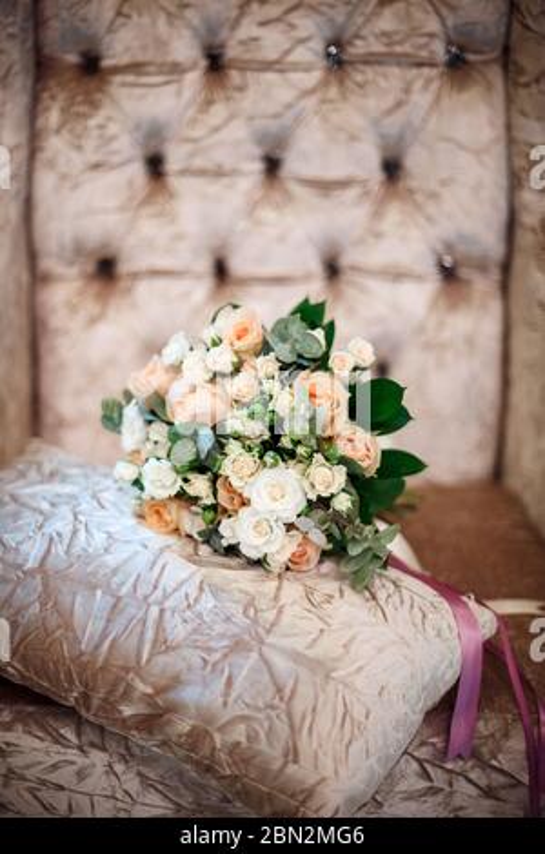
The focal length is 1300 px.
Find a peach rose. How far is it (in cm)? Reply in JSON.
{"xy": [326, 398], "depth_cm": 110.2}
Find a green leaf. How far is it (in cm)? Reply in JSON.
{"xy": [376, 402], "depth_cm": 116.5}
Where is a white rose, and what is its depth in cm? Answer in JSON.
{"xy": [278, 493], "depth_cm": 109.0}
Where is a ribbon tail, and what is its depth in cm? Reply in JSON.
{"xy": [465, 665], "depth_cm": 110.3}
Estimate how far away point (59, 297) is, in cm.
140.5
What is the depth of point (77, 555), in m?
1.084
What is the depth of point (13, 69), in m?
1.271
